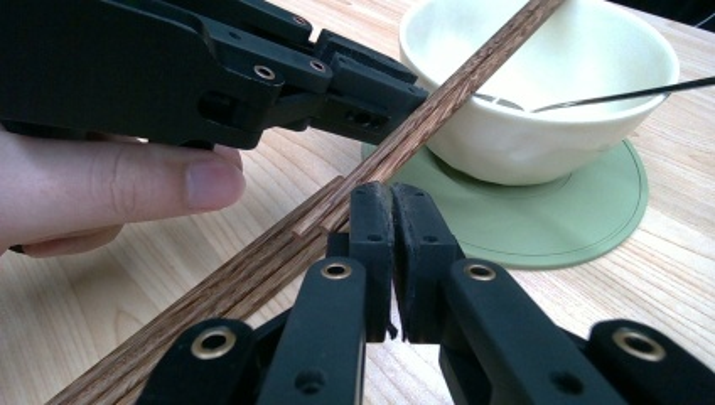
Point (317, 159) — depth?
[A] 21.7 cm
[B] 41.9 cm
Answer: A
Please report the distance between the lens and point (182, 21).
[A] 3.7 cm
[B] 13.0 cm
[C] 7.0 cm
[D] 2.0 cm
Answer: C
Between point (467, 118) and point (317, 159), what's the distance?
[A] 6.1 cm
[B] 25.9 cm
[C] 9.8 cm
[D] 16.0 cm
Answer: C
